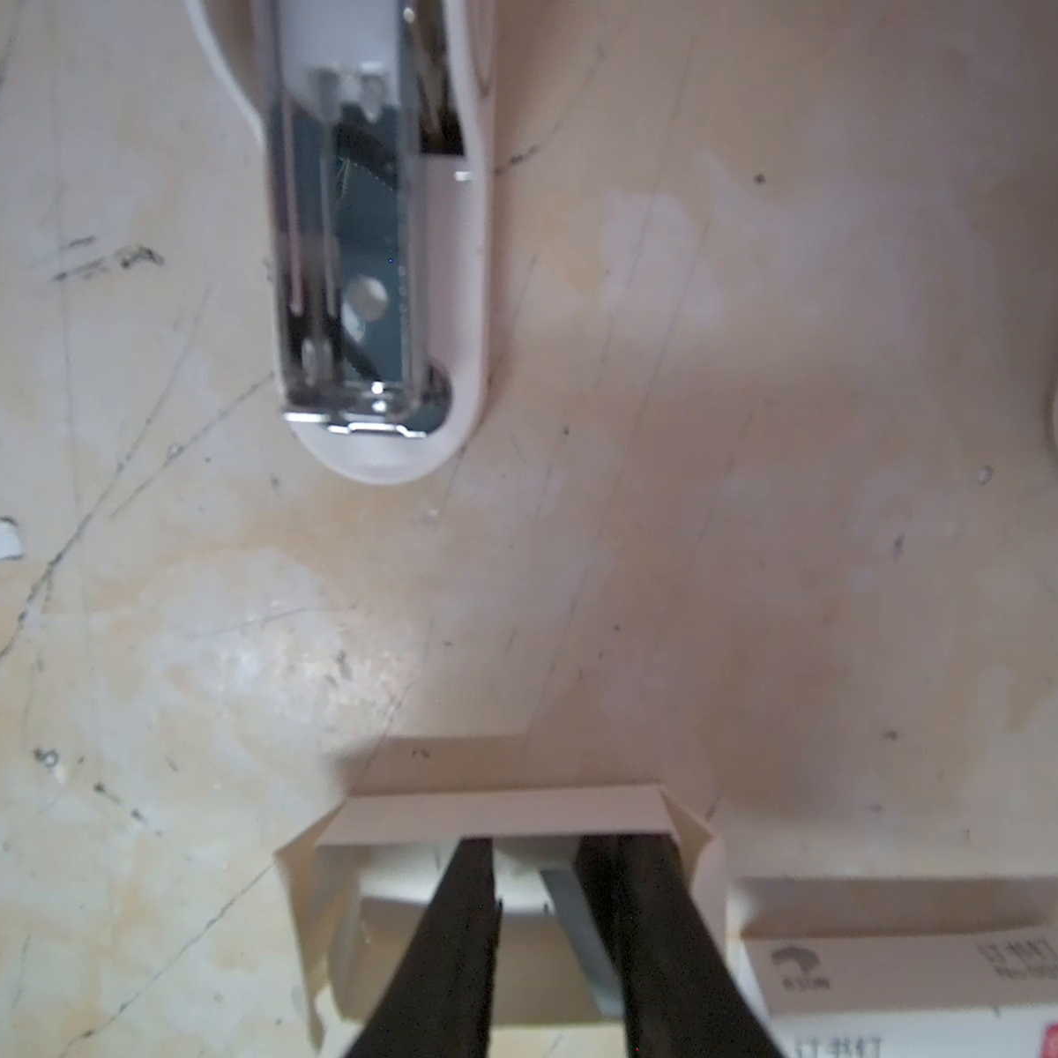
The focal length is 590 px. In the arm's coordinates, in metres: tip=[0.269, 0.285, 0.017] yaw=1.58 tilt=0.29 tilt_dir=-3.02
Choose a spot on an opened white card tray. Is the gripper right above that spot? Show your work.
Opened white card tray: at (499, 812)
Where the gripper would land: (545, 856)
Offset right in the image ≈ -0.008 m
Offset up in the image ≈ 0.006 m
Image right, in the arm's axes = (cos(yaw), sin(yaw)) = (cos(1.58), sin(1.58)) = (-0.009, 1.000)
Image up, in the arm's axes = (-sin(yaw), cos(yaw)) = (-1.000, -0.009)
Move = offset right * image right + offset up * image up = -0.008 * (-0.009, 1.000) + 0.006 * (-1.000, -0.009) = (-0.006, -0.008) m
New position = tip + move = (0.269, 0.285) + (-0.006, -0.008) = (0.263, 0.277) m
Distance to move = sqrt((-0.006)^2 + (-0.008)^2) = 0.010 m
Lined up (within 0.02 m)? 0.010 < 0.02, so yes
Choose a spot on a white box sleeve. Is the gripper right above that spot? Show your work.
White box sleeve: at (922, 971)
Where the gripper would land: (545, 856)
Offset right in the image ≈ 0.061 m
Offset up in the image ≈ -0.019 m
Image right, in the arm's axes = (cos(yaw), sin(yaw)) = (cos(1.58), sin(1.58)) = (-0.009, 1.000)
Image up, in the arm's axes = (-sin(yaw), cos(yaw)) = (-1.000, -0.009)
Move = offset right * image right + offset up * image up = 0.061 * (-0.009, 1.000) + (-0.019) * (-1.000, -0.009) = (0.018, 0.061) m
New position = tip + move = (0.269, 0.285) + (0.018, 0.061) = (0.287, 0.346) m
Distance to move = sqrt(0.018^2 + 0.061^2) = 0.064 m
Lined up (within 0.02 m)? 0.064 >= 0.02, so no
